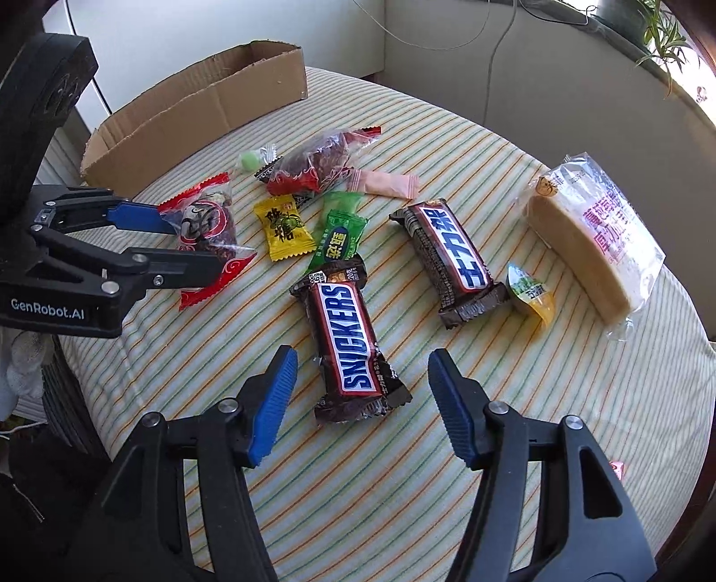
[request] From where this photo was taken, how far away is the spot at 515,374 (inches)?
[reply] 4.8 in
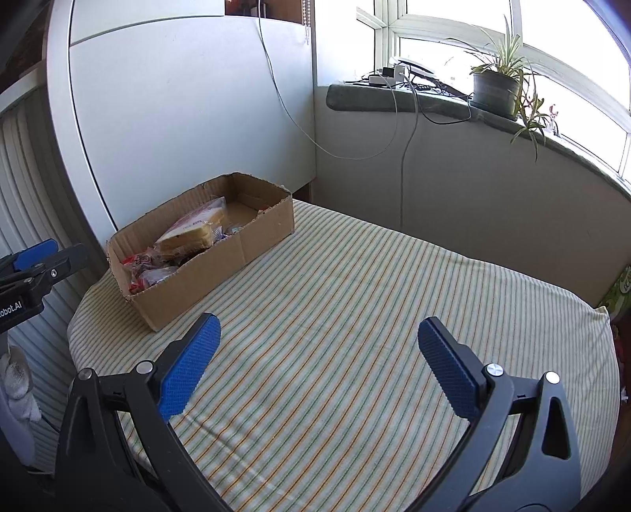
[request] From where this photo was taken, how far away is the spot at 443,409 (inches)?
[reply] 6.5 in
